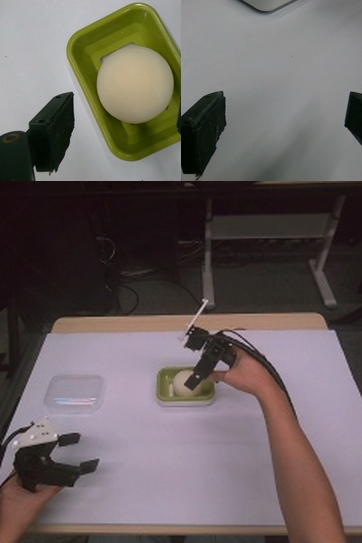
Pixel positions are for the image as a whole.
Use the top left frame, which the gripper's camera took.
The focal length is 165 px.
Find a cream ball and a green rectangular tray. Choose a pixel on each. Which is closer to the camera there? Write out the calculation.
Cream ball: at (135, 89), depth ≈ 13.2 cm
Green rectangular tray: at (84, 45), depth ≈ 16.6 cm
Compare the depths: 13.2 < 16.6
Answer: cream ball
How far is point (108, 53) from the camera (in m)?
0.176
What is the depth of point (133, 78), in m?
0.133
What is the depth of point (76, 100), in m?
0.184
